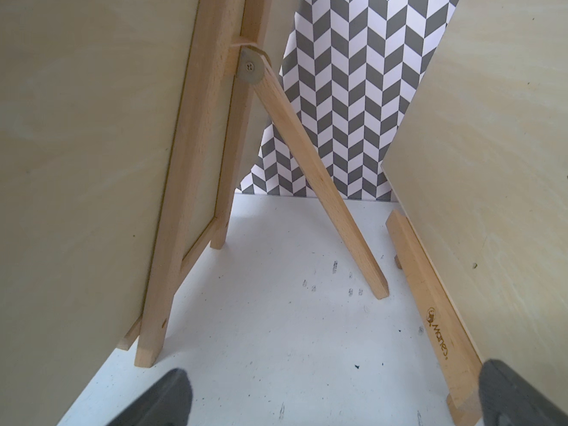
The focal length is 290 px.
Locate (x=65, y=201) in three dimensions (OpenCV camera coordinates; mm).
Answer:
(-82, -4, 116)

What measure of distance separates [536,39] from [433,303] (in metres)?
0.204

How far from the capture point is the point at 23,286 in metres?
0.110

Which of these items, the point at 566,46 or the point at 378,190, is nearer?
the point at 566,46

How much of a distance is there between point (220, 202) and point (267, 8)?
6.77 inches

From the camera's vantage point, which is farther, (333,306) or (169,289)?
(333,306)

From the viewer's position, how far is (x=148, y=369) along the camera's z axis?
256mm

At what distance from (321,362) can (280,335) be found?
4.5cm

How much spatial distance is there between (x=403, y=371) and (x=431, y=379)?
22 millimetres

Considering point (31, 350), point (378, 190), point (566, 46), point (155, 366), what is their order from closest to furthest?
1. point (31, 350)
2. point (566, 46)
3. point (155, 366)
4. point (378, 190)

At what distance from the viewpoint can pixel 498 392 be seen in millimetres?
79

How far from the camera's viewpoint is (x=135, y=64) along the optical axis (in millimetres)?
127

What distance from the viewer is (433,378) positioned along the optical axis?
0.743 ft

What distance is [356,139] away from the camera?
1.569ft

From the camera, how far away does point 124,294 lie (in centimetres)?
18.7

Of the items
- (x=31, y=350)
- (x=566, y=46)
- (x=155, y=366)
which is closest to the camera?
(x=31, y=350)

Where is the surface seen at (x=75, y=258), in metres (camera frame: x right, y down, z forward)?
(-0.089, 0.018, 0.132)

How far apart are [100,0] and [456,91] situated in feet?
1.077

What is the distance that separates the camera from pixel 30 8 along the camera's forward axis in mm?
83

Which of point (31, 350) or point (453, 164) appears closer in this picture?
point (31, 350)

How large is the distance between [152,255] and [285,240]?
0.219m

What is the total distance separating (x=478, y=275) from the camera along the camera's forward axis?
0.208 metres

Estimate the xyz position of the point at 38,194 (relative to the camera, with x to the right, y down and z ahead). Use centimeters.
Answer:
(-8.2, -0.6, 10.4)
